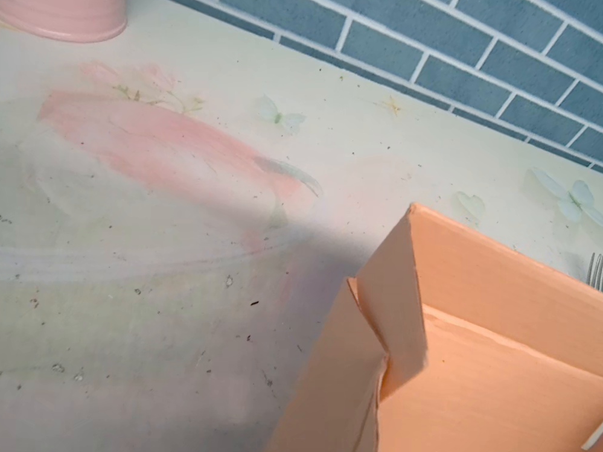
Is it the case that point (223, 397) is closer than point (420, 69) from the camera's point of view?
Yes

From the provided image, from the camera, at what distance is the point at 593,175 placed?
543mm

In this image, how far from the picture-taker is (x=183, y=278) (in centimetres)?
24.7

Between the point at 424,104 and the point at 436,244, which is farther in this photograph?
the point at 424,104

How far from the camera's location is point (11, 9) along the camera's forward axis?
33.0cm

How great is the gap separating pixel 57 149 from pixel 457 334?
0.26m

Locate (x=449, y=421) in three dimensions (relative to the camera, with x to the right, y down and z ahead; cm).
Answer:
(6.5, 8.1, 16.4)

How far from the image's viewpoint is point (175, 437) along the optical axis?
19.1 cm

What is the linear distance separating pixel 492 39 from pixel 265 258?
0.37 metres

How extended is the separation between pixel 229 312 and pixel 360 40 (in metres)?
0.34

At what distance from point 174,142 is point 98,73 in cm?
7.6

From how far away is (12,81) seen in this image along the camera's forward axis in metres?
0.30

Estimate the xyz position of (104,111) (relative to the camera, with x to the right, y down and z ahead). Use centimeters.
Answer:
(-13.0, -7.0, 31.3)

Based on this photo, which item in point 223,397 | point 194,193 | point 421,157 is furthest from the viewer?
point 421,157

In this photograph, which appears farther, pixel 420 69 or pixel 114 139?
pixel 420 69

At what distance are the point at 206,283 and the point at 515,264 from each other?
0.17 metres

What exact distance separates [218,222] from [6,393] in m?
0.13

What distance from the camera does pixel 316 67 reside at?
45.1cm

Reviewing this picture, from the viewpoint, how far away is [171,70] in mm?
365

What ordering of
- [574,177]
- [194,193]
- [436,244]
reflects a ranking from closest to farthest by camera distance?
[436,244] → [194,193] → [574,177]

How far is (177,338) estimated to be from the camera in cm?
22.2

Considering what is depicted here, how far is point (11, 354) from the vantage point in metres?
0.20

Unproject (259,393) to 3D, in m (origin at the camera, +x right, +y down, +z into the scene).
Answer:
(-0.021, 0.084, 0.214)
